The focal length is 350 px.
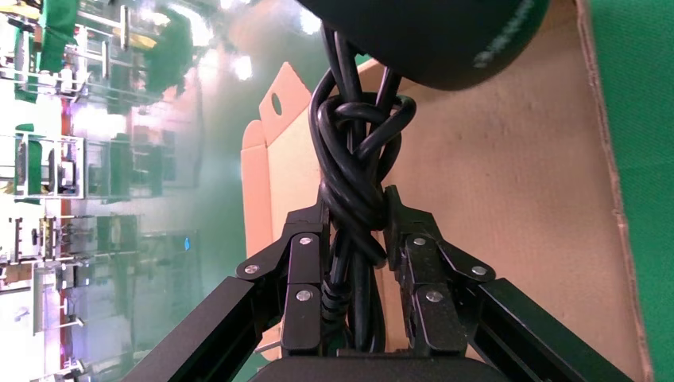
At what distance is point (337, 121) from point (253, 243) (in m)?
0.344

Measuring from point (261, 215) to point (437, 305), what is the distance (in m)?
0.380

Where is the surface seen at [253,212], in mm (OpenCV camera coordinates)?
(-111, 23, 459)

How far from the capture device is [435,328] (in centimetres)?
8.9

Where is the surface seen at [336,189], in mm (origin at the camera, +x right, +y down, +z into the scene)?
(0, -2, 140)

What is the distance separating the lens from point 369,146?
0.452 ft

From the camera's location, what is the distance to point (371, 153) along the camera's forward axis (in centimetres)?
13.9

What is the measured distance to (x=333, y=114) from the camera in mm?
141

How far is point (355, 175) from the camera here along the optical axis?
0.137 metres

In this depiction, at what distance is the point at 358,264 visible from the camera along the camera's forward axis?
14.7 centimetres

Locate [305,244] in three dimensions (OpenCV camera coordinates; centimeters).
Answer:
(-1.1, 1.7, 12.0)

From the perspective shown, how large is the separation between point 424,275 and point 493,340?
2.7cm

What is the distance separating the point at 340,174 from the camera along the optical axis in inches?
5.50

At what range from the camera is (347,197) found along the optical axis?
0.454 ft

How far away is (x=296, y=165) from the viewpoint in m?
0.388
